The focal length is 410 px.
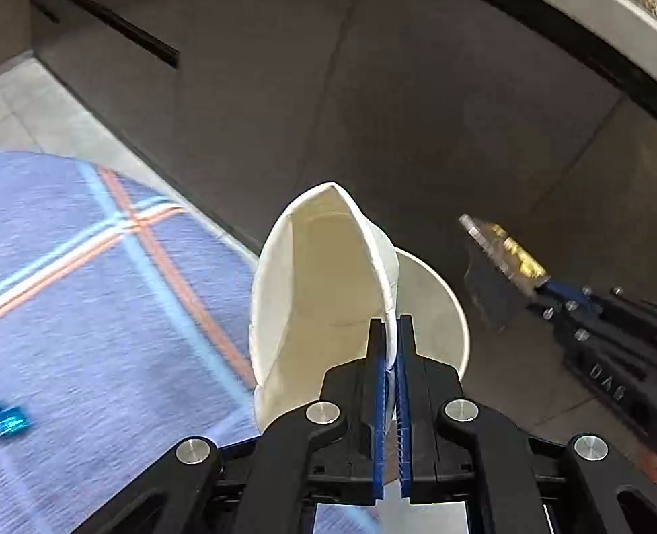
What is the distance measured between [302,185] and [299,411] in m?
0.658

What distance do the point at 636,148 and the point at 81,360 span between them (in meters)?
0.544

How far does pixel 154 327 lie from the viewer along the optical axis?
24.3cm

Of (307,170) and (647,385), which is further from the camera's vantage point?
(307,170)

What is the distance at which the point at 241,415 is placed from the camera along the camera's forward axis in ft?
0.745

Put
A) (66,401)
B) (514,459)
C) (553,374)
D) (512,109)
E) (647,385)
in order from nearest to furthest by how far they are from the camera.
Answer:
(514,459) → (647,385) → (66,401) → (512,109) → (553,374)

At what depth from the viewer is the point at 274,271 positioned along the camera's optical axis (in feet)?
0.491

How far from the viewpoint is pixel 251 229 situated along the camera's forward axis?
2.978 ft

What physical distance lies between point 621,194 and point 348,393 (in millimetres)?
467

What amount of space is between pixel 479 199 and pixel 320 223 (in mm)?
442

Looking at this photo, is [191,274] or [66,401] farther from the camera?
[191,274]

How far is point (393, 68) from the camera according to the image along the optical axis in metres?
0.477

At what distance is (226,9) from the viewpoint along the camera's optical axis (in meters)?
0.560

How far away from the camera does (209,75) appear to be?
0.681m

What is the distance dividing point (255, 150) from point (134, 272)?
0.521 m

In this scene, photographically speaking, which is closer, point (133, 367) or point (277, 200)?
point (133, 367)

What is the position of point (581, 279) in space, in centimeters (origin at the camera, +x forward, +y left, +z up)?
(50.2, -35.2, -2.3)

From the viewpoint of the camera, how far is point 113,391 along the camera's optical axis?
214 millimetres

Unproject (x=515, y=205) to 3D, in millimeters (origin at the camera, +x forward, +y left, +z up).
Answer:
(497, -243, 79)

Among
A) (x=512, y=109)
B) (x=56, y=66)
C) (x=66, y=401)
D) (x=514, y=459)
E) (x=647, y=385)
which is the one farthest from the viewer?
(x=56, y=66)

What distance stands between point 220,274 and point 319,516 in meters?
0.166

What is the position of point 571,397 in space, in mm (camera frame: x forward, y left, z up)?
(674, -461, -266)

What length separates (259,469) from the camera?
68 millimetres
